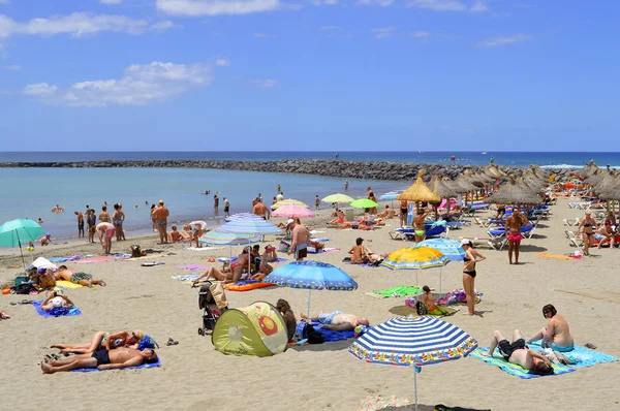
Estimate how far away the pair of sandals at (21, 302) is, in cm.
1086.3
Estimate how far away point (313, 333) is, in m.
8.45
